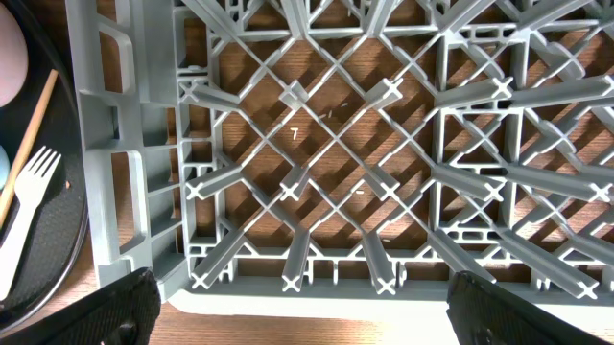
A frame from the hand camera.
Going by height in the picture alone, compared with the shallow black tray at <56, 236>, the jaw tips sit lower.
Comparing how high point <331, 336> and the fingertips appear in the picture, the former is lower.
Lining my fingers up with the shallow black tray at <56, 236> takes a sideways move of 0.230 m to the left.
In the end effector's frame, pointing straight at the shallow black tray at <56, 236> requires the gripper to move down.
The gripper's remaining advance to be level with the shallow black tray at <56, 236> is 0.160 m.
